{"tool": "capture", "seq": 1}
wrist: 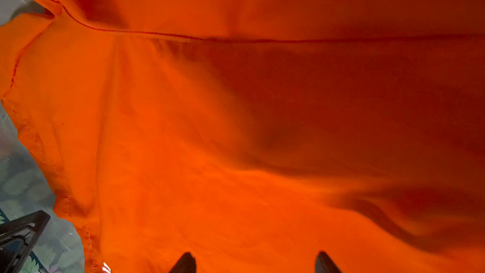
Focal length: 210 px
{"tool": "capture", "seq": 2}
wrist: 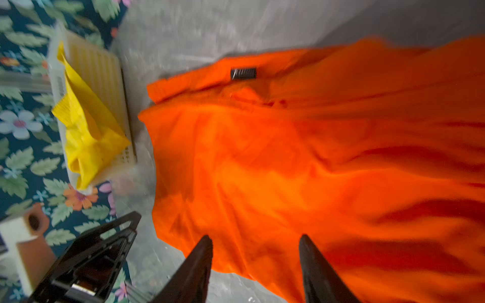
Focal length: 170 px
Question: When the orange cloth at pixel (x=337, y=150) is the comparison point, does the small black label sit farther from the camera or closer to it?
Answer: farther

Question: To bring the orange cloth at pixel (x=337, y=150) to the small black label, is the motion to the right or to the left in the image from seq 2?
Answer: left

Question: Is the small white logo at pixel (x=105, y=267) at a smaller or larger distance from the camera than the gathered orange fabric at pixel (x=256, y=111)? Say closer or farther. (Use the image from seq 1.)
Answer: farther

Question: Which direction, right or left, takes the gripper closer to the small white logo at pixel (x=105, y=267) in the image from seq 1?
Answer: left

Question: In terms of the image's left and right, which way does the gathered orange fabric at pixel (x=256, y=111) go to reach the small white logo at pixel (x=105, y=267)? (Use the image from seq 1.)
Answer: left

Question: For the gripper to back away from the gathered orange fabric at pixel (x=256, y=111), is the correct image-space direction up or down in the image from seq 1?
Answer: down

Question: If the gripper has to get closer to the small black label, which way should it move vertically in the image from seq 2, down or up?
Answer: up

